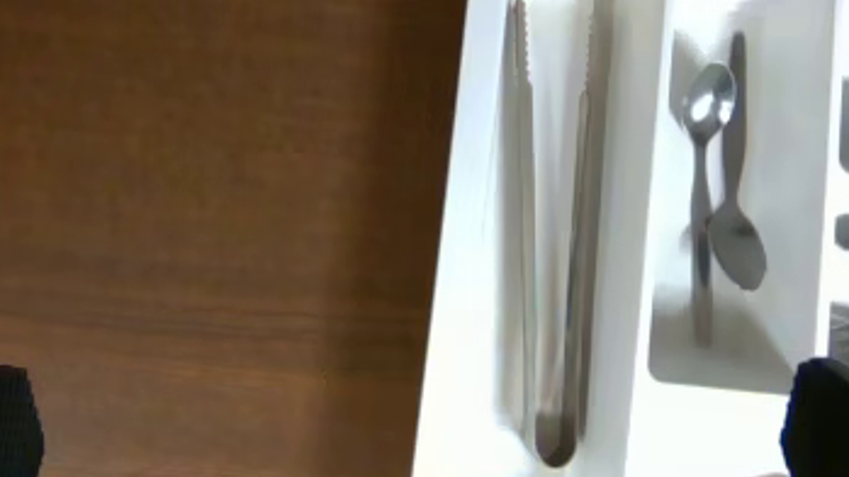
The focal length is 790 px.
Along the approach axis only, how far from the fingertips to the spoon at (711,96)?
It's 0.300m.
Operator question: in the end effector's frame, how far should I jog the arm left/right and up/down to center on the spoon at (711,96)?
Move 0.150m right and 0.092m down.
